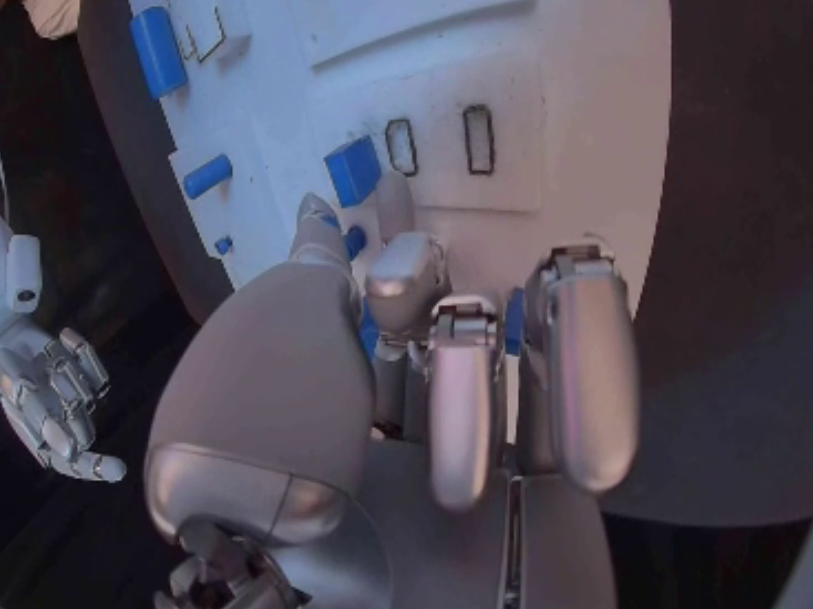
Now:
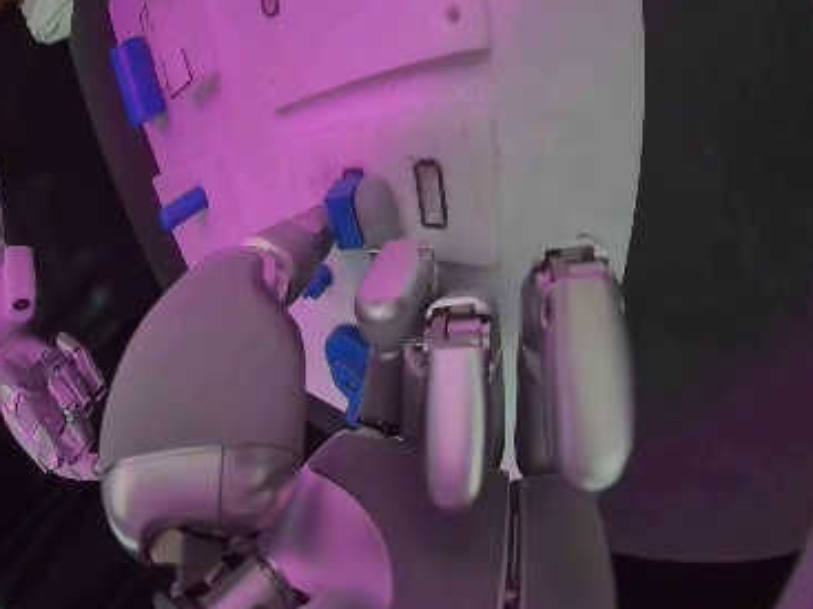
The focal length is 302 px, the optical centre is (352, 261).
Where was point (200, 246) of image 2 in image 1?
[219, 218]
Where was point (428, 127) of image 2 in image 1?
[478, 73]
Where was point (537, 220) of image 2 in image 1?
[579, 164]
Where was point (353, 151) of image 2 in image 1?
[399, 102]
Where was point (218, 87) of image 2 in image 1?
[248, 50]
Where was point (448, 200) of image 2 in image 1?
[496, 144]
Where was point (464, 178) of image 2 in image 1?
[512, 122]
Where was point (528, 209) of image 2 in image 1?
[571, 154]
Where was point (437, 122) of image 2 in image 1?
[486, 69]
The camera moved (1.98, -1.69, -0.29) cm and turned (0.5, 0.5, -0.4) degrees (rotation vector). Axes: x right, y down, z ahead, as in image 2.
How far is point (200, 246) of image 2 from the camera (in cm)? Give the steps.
In image 1: (219, 218)
Lens distortion: too large to triangulate
Depth by eye ≈ 27.4 cm
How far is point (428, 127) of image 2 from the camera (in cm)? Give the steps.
In image 1: (478, 73)
Lens distortion: too large to triangulate
Depth by eye ≈ 10.6 cm
